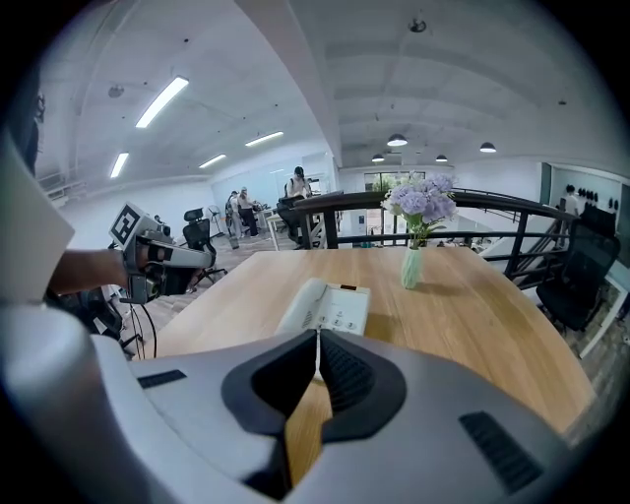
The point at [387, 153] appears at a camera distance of 4.71 meters.
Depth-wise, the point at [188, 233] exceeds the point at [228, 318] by 1.28 meters.
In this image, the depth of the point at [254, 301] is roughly 0.45 meters.
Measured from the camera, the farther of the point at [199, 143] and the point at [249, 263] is the point at [199, 143].
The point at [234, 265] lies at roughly 2.77 meters from the camera.
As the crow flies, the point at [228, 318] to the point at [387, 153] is 6.64 meters.
